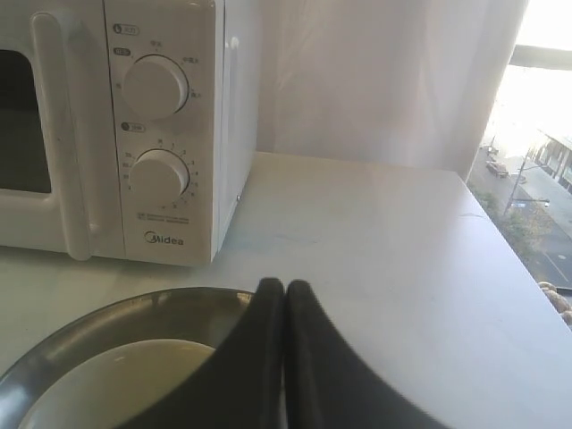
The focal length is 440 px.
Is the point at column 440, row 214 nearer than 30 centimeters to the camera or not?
no
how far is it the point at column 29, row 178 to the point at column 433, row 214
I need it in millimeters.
449 millimeters
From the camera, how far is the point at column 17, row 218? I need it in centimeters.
38.3 centimeters
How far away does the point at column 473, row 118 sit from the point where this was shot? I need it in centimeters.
67.0 centimeters
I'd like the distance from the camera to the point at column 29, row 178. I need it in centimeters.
36.9 centimeters
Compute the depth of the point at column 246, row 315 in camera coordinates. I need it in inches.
3.8 inches
